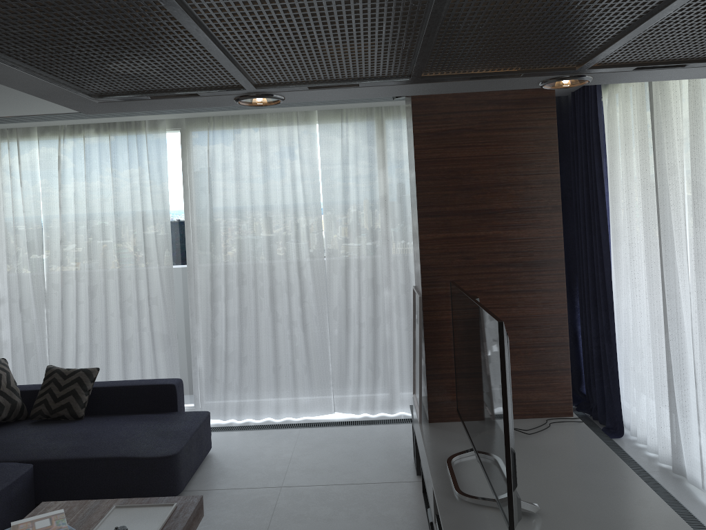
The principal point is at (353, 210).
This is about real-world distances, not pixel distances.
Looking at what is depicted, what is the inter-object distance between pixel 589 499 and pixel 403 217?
9.40ft

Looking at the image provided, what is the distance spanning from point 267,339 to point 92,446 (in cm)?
165

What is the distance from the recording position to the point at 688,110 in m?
3.32

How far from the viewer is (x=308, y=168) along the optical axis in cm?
510

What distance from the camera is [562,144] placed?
16.5 feet

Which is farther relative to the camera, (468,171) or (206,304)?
(206,304)

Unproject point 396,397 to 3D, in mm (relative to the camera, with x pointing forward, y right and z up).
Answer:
(5042, 357, -1543)

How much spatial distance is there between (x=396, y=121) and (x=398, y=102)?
0.22 meters

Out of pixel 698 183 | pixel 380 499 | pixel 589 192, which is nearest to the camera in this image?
pixel 698 183

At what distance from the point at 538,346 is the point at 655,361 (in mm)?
1016

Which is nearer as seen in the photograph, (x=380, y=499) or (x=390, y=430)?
(x=380, y=499)

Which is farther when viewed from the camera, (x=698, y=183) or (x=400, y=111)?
(x=400, y=111)

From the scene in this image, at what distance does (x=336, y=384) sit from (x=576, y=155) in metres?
2.68

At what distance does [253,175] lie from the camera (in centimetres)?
510

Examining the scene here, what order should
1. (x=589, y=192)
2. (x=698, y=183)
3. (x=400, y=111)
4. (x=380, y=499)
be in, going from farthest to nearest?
(x=400, y=111), (x=589, y=192), (x=380, y=499), (x=698, y=183)

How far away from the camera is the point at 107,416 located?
14.5 feet

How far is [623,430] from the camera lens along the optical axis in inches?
169

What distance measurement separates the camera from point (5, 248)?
5188mm

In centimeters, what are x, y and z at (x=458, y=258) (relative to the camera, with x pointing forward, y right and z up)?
(337, 58, -26)

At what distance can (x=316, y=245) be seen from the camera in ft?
16.7

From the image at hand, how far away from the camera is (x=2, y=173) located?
204 inches

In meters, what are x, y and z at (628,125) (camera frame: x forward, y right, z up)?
(4.06, 1.83, 0.56)

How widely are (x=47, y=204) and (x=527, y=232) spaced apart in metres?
4.01
